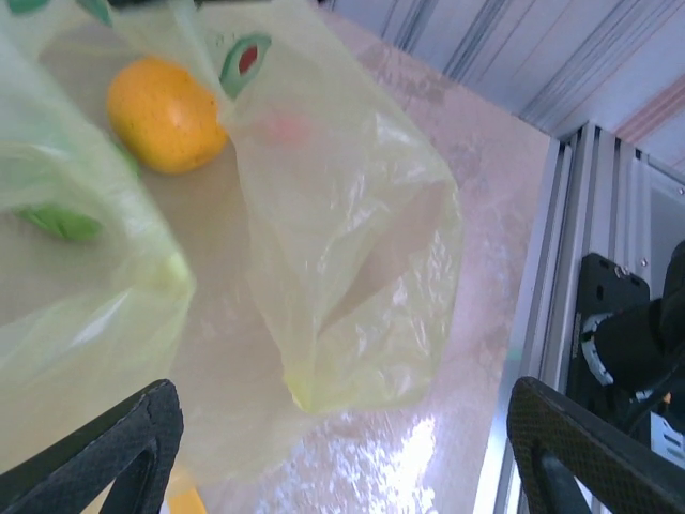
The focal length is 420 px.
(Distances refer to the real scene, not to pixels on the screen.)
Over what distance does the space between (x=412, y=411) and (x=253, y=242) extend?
16.2 centimetres

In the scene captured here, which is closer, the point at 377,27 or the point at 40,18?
the point at 40,18

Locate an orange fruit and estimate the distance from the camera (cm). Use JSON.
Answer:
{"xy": [165, 112], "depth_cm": 26.0}

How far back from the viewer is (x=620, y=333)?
314 mm

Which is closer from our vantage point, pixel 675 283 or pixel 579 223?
pixel 675 283

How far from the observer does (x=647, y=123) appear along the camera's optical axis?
49.9 cm

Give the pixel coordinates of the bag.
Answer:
(343, 246)

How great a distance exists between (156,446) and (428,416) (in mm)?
238

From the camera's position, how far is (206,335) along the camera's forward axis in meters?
0.27

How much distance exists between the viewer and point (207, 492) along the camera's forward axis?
23.0 cm

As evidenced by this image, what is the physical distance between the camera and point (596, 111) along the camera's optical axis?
1.673ft

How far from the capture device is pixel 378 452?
266 millimetres

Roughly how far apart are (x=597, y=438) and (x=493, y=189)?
1.234 feet

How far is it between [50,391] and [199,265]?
111 mm

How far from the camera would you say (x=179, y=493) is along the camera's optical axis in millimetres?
220

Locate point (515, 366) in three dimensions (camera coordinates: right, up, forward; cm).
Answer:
(13.9, -8.8, 32.5)

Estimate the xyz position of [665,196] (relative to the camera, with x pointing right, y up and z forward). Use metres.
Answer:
(0.389, 0.069, 0.491)

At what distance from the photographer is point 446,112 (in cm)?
44.3

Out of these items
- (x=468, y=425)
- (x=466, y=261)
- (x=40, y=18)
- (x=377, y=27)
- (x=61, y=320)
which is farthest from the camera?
(x=377, y=27)
